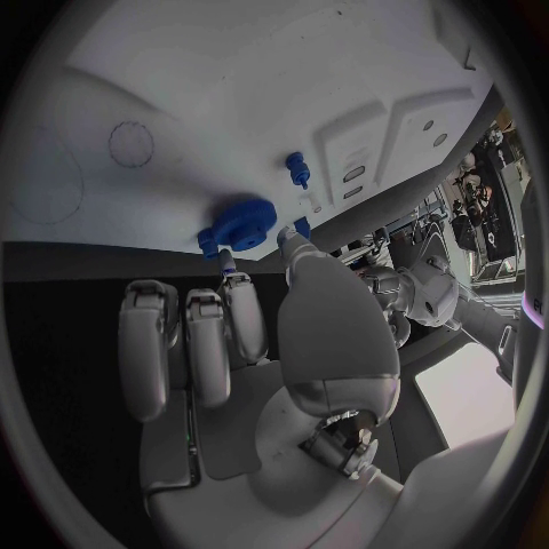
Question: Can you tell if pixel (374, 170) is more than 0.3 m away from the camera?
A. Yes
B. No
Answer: B. No

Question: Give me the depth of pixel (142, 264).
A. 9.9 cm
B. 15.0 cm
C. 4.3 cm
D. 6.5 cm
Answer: B. 15.0 cm

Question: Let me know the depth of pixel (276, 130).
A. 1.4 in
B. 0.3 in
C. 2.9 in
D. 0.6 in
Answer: C. 2.9 in

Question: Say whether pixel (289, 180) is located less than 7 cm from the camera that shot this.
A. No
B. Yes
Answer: A. No

